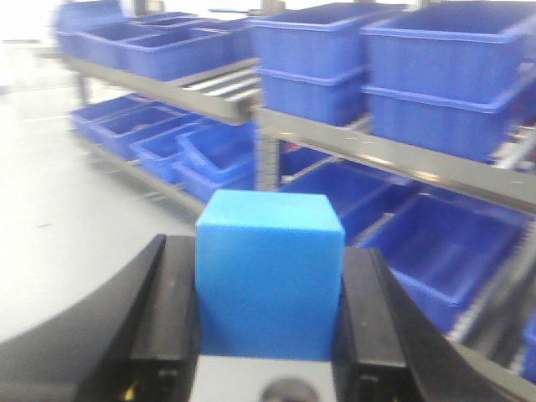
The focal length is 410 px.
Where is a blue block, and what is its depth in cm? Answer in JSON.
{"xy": [269, 253], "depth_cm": 9.4}
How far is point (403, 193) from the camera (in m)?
1.77
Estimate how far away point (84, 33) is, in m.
2.36
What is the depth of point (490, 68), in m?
0.94
